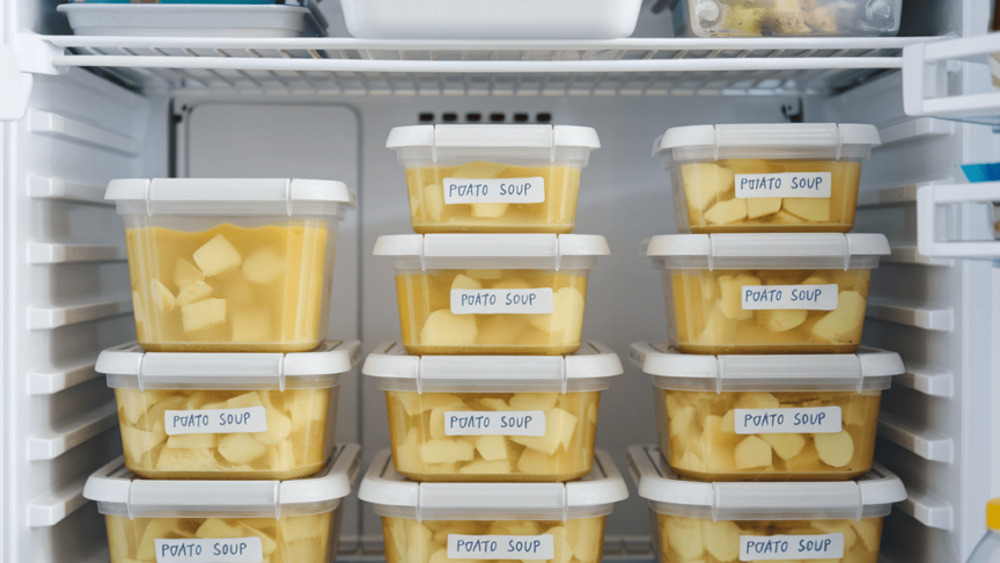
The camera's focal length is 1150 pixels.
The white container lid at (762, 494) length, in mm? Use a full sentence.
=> Lengthwise, the white container lid at (762, 494) comes in at around 159 millimeters.
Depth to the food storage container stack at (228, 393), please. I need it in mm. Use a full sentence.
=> The range from the camera to the food storage container stack at (228, 393) is 689 millimeters.
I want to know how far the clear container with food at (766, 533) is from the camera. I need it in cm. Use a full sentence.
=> Looking through the camera, the clear container with food at (766, 533) is about 69.7 centimeters away.
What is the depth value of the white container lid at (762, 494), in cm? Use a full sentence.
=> The white container lid at (762, 494) has a depth from the camera of 68.6 centimeters.
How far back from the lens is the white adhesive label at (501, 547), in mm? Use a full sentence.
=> Looking through the camera, the white adhesive label at (501, 547) is about 689 millimeters away.
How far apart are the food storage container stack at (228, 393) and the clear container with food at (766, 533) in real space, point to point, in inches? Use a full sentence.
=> Measured in 3D, the distance from the food storage container stack at (228, 393) to the clear container with food at (766, 533) is 13.3 inches.
